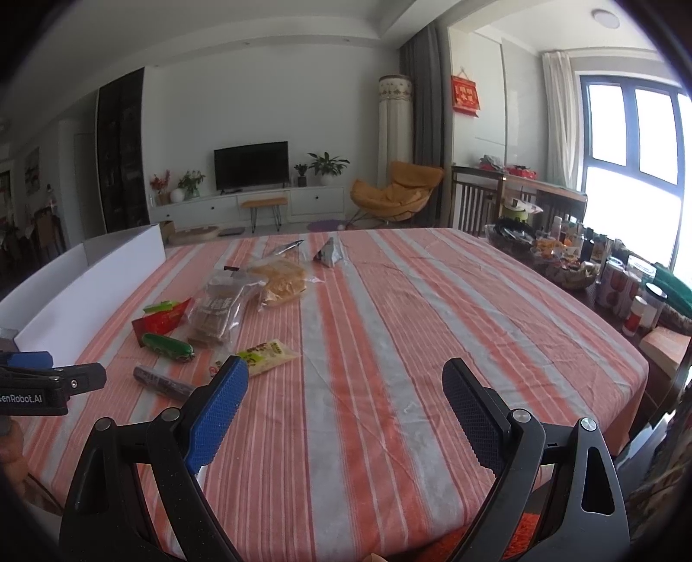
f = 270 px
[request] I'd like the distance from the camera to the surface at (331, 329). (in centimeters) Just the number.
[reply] 34.4
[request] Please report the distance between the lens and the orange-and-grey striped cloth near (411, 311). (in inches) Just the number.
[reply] 14.9
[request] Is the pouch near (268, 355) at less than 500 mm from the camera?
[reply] Yes.
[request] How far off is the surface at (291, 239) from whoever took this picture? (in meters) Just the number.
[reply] 0.696
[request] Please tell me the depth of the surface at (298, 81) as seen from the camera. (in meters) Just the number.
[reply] 2.372
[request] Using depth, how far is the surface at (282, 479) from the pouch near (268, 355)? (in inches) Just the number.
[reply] 5.5
